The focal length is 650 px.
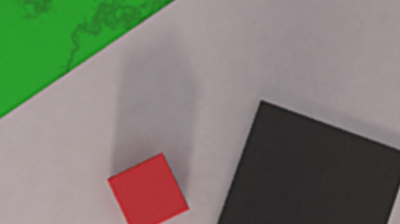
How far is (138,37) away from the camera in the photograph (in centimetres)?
35.1

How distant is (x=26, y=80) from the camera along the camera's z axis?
345 millimetres

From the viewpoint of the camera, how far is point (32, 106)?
1.129 feet

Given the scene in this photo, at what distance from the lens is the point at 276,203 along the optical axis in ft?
1.14
